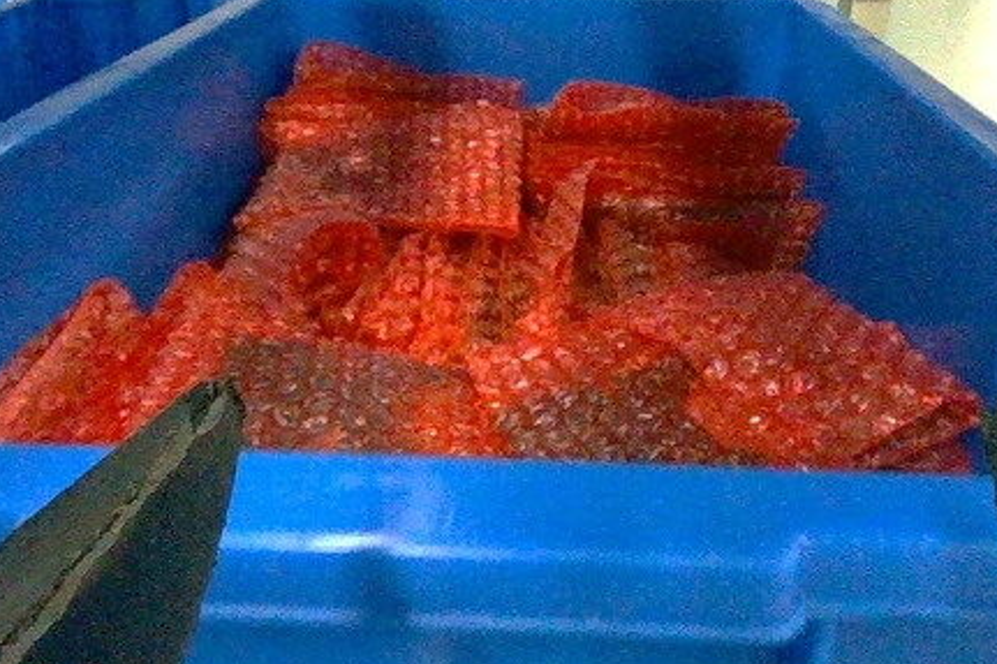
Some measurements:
three-part fingertip move to the big blue bin at (394, 591) ... left by 30 millimetres, down by 56 millimetres and forward by 18 millimetres
